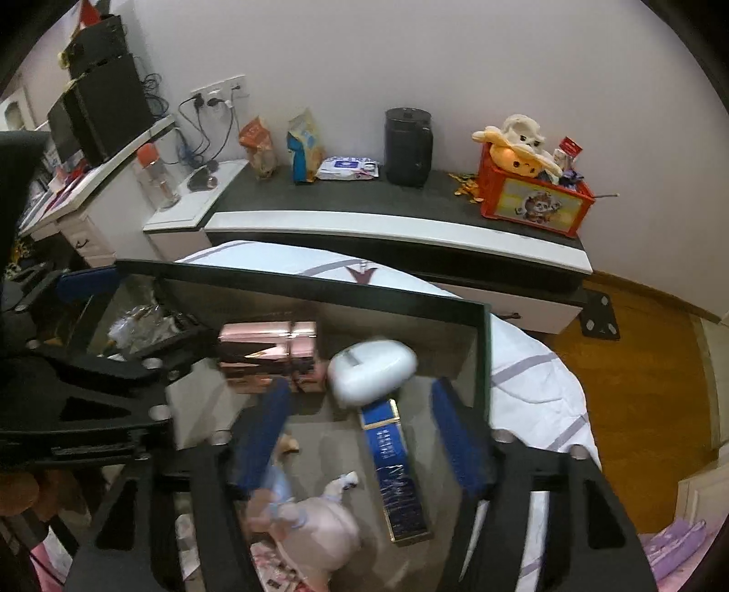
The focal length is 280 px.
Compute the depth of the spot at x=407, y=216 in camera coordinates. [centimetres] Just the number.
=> 69.6
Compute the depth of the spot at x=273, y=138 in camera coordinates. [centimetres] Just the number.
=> 81.4
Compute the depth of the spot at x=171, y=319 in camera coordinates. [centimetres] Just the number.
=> 17.3
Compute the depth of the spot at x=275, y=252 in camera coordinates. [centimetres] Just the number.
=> 23.1
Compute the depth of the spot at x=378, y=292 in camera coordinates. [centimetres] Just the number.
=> 13.6
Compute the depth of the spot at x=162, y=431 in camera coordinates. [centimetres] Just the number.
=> 6.7
